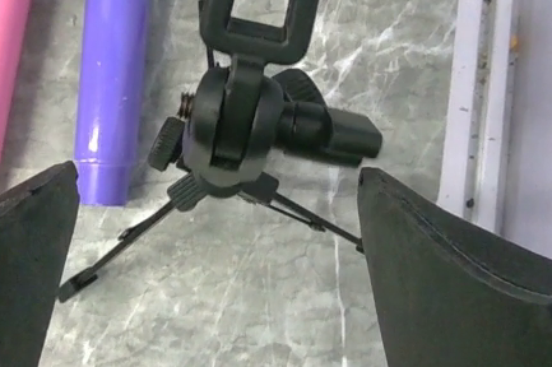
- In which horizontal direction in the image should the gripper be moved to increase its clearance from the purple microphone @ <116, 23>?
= right
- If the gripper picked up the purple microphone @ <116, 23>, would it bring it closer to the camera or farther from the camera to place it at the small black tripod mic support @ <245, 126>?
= closer
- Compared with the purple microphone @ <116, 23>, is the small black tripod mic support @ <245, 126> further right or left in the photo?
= right
